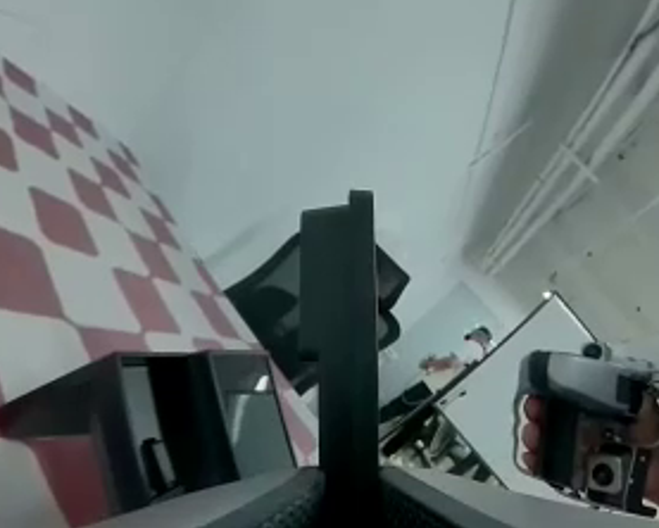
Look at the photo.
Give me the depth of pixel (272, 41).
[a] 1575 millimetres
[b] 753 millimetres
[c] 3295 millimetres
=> [b] 753 millimetres
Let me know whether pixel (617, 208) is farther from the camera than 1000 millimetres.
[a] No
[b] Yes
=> [b] Yes
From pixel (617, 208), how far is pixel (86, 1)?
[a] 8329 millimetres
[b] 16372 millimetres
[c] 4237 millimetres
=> [c] 4237 millimetres
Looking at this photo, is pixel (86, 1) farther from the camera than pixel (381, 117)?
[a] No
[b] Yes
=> [a] No
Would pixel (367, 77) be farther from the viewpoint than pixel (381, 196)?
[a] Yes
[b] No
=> [b] No
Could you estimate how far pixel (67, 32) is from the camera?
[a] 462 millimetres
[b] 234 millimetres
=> [a] 462 millimetres
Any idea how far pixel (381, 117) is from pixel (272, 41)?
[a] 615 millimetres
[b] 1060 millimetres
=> [a] 615 millimetres
